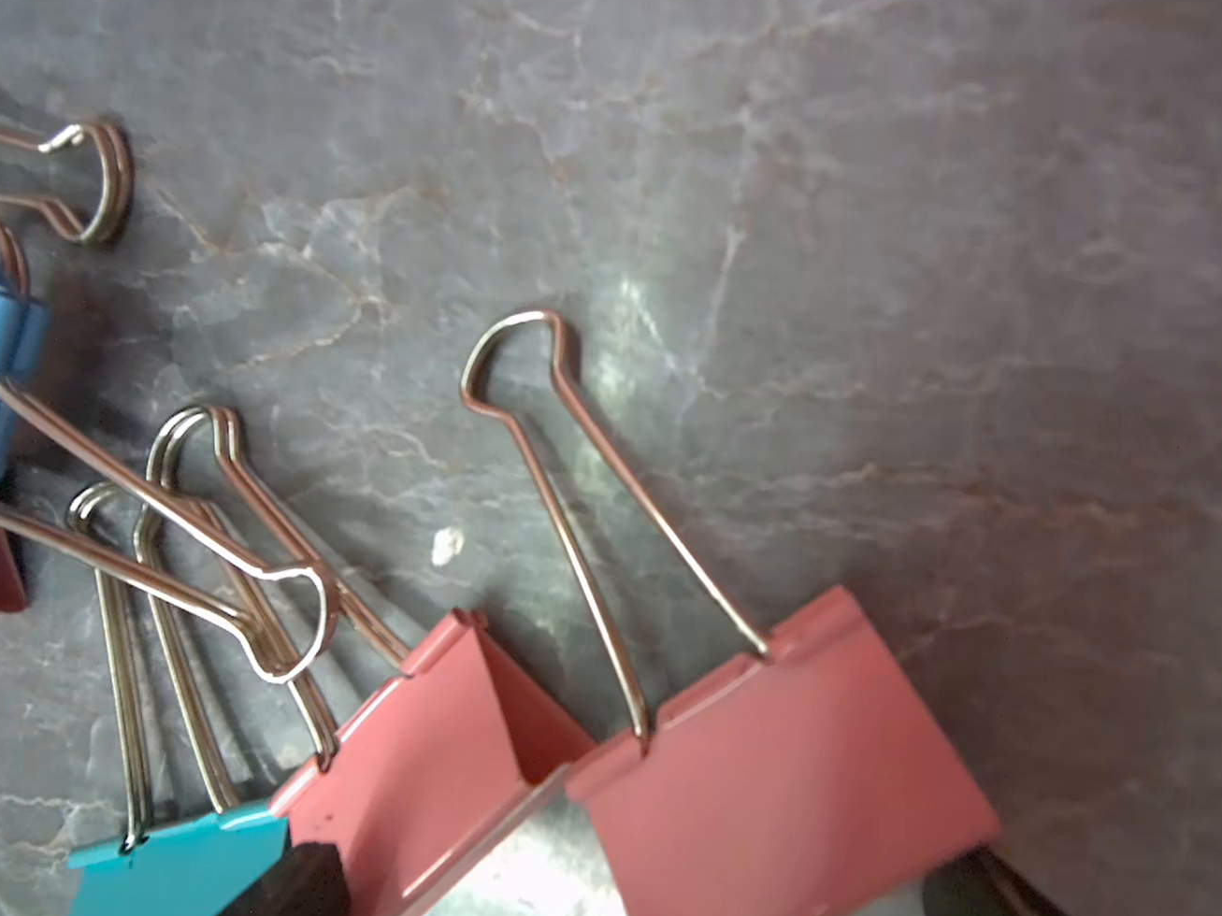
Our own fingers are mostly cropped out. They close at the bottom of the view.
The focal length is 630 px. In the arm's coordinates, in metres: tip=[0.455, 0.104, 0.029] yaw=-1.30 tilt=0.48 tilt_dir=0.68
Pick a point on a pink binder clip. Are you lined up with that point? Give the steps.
Pink binder clip: pixel (790, 792)
Where the gripper would land: (630, 884)
Offset right in the image ≈ 0.023 m
Offset up in the image ≈ 0.015 m
Image right, in the arm's axes = (cos(yaw), sin(yaw)) = (cos(-1.30), sin(-1.30)) = (0.267, -0.964)
Image up, in the arm's axes = (-sin(yaw), cos(yaw)) = (0.964, 0.267)
Move = offset right × image right + offset up × image up = 0.023 × (0.267, -0.964) + 0.015 × (0.964, 0.267) = (0.021, -0.018) m
Target = tip + move = (0.455, 0.104) + (0.021, -0.018) = (0.476, 0.086) m
Distance to move = √(0.021² + (-0.018)²) = 0.028 m
Lined up (within 0.02 m)? 0.028 ≥ 0.02, so no
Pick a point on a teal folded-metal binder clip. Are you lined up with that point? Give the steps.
Teal folded-metal binder clip: pixel (161, 877)
Where the gripper would land: (630, 884)
Offset right in the image ≈ -0.094 m
Offset up in the image ≈ -0.013 m
Image right, in the arm's axes = (cos(yaw), sin(yaw)) = (cos(-1.30), sin(-1.30)) = (0.267, -0.964)
Image up, in the arm's axes = (-sin(yaw), cos(yaw)) = (0.964, 0.267)
Move = offset right × image right + offset up × image up = -0.094 × (0.267, -0.964) + (-0.013) × (0.964, 0.267) = (-0.038, 0.087) m
Target = tip + move = (0.455, 0.104) + (-0.038, 0.087) = (0.417, 0.191) m
Distance to move = √((-0.038)² + 0.087²) = 0.095 m
Lined up (within 0.02 m)? 0.095 ≥ 0.02, so no
